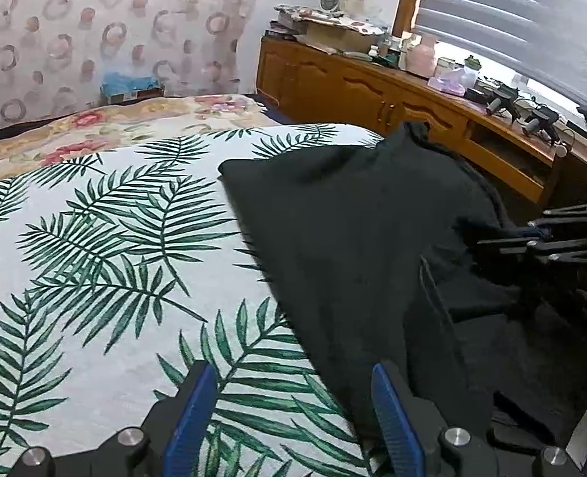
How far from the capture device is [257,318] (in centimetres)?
20.2

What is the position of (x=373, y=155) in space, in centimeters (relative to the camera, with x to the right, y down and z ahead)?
(7.9, -8.5, 33.9)

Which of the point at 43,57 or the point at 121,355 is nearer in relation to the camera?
the point at 121,355

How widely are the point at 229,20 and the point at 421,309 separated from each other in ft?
7.159

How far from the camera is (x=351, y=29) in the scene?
1.554 m

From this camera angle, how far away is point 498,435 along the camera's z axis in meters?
0.146

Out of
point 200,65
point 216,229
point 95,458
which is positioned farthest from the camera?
point 200,65

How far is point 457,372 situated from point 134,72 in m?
2.112

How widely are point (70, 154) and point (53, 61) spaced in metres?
1.029

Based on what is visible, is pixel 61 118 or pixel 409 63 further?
pixel 409 63

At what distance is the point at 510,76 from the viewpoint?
4.403 ft

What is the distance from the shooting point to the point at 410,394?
9.2 centimetres

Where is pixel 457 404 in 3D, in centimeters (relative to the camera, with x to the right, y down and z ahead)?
(8.2, 8.0, 14.5)

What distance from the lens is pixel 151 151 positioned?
0.354 meters

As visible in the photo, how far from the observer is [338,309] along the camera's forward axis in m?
0.205

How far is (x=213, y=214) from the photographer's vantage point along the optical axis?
0.277 m

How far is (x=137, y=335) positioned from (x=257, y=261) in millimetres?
98

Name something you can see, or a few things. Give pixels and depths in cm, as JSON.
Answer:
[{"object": "palm-leaf bedsheet", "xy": [72, 271], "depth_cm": 20.5}, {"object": "wooden cabinet", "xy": [385, 95], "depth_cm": 145.3}, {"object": "black garment", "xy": [356, 242], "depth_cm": 25.0}]
